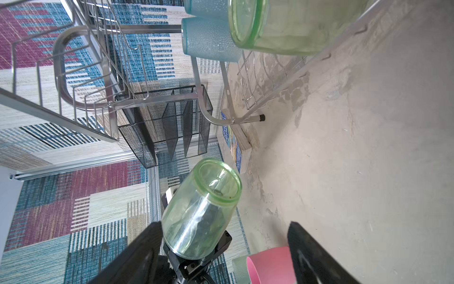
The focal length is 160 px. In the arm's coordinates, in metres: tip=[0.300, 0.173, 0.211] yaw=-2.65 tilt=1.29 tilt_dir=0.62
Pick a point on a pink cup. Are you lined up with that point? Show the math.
Pink cup: at (270, 264)
Spot straight below the gripper: (432, 163)
Offset right in the image ≈ -0.061 m
Offset up in the image ≈ -0.300 m
Image right, in the arm's axes = (cos(yaw), sin(yaw)) = (cos(-2.65), sin(-2.65)) = (-0.882, -0.472)
Image up, in the arm's axes = (-sin(yaw), cos(yaw)) = (0.472, -0.882)
Move = offset right · image right + offset up · image up = -0.061 · (-0.882, -0.472) + (-0.300) · (0.472, -0.882) = (-0.088, 0.293) m
Goal = tip + move = (0.300, 0.173) + (-0.088, 0.293) = (0.212, 0.466) m
Distance to move = √((-0.088)² + 0.293²) = 0.306 m
Lined up (within 0.02 m)? 0.306 ≥ 0.02, so no
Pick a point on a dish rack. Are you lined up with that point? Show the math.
Dish rack: at (87, 28)
Spot straight below the gripper: (432, 163)
Offset right in the image ≈ -0.403 m
Offset up in the image ≈ 0.090 m
Image right, in the arm's axes = (cos(yaw), sin(yaw)) = (cos(-2.65), sin(-2.65)) = (-0.882, -0.472)
Image up, in the arm's axes = (-sin(yaw), cos(yaw)) = (0.472, -0.882)
Move = offset right · image right + offset up · image up = -0.403 · (-0.882, -0.472) + 0.090 · (0.472, -0.882) = (0.398, 0.111) m
Goal = tip + move = (0.300, 0.173) + (0.398, 0.111) = (0.698, 0.284) m
Distance to move = √(0.398² + 0.111²) = 0.413 m
Lined up (within 0.02 m)? 0.413 ≥ 0.02, so no
